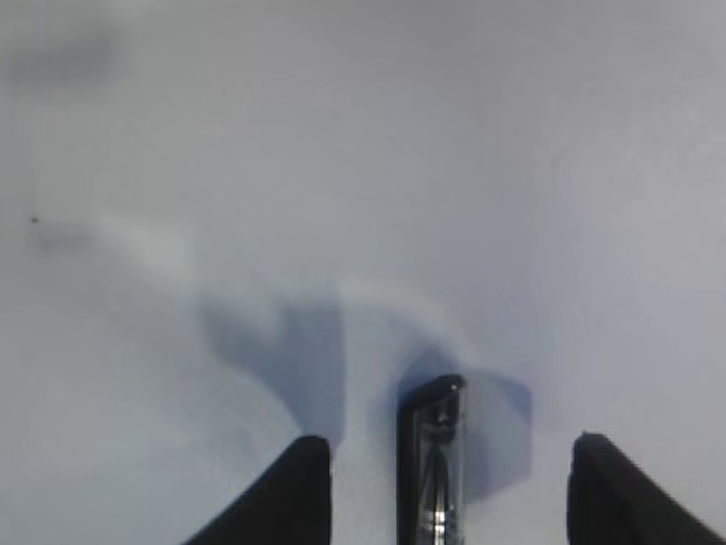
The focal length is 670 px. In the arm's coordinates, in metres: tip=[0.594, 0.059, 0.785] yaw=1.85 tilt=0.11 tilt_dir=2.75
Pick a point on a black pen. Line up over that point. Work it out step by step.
Black pen: pixel (432, 410)
Going straight down, the gripper lands at: (448, 472)
Gap right in the picture ≈ -0.002 m
Gap up in the picture ≈ 0.013 m
Picture right, in the arm's axes = (cos(yaw), sin(yaw)) = (cos(1.85), sin(1.85)) = (-0.276, 0.961)
Picture up, in the arm's axes = (-sin(yaw), cos(yaw)) = (-0.961, -0.276)
Move = gap right × picture right + gap up × picture up = -0.002 × (-0.276, 0.961) + 0.013 × (-0.961, -0.276) = (-0.012, -0.006) m
Goal = tip + move = (0.594, 0.059) + (-0.012, -0.006) = (0.582, 0.053) m
Distance to move = √((-0.012)² + (-0.006)²) = 0.013 m
Already lined up (within 0.02 m)? 0.013 < 0.02, so yes
